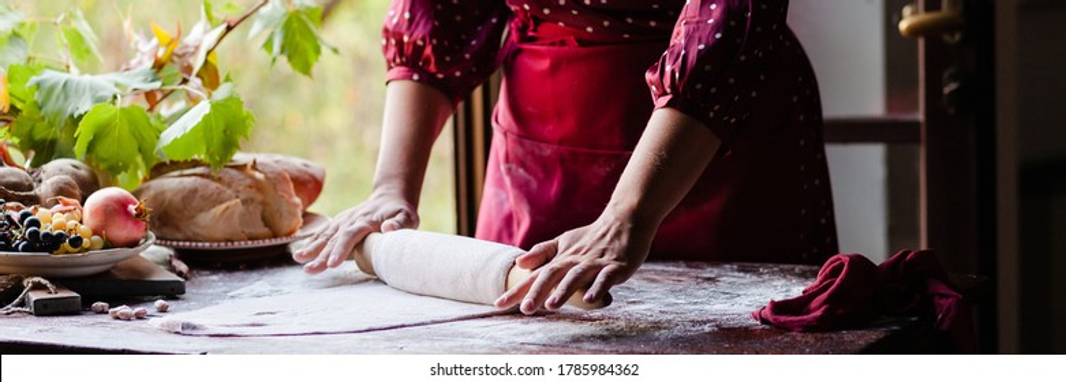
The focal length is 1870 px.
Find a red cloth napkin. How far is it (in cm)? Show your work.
Pixel: (875, 296)
Edges: (752, 313), (960, 296)
Span in the image = √((960 - 752)² + (313 - 296)²) = 209 px
True span ≈ 27.2 cm
Distance from the camera = focal length · true span / span in the image = 1870 · 27.2 / 209 = 243.4 cm
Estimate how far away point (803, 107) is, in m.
3.025
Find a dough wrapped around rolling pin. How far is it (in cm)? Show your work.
Pixel: (448, 265)
Edges: (355, 248), (609, 295)
Span in the image = √((609 - 355)² + (295 - 248)²) = 258 px
True span ≈ 36.1 cm
Distance from the camera = focal length · true span / span in the image = 1870 · 36.1 / 258 = 261.7 cm
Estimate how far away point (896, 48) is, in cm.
397.6
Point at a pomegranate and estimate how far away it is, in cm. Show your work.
Pixel: (116, 216)
Edges: (86, 198), (145, 233)
Span in the image = √((145 - 86)² + (233 - 198)²) = 69 px
True span ≈ 9.8 cm
Distance from the camera = focal length · true span / span in the image = 1870 · 9.8 / 69 = 265.6 cm
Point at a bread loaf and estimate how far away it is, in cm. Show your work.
Pixel: (223, 202)
Edges: (134, 193), (313, 199)
Span in the image = √((313 - 134)² + (199 - 193)²) = 179 px
True span ≈ 28.1 cm
Distance from the camera = focal length · true span / span in the image = 1870 · 28.1 / 179 = 293.6 cm
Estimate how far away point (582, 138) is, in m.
3.002
